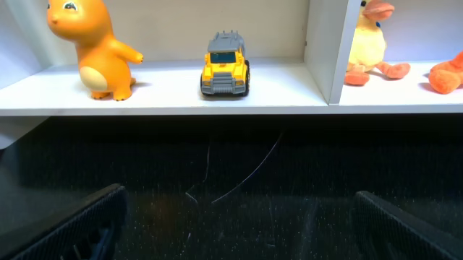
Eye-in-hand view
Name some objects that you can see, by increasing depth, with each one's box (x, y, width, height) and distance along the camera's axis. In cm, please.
- orange dinosaur figurine: [429, 52, 34, 42]; 27.8 cm
- yellow toy truck: [200, 31, 50, 65]; 28.8 cm
- orange dinosaur figurine: [47, 0, 96, 101]; 29.7 cm
- yellow plush duck: [344, 0, 66, 86]; 31.7 cm

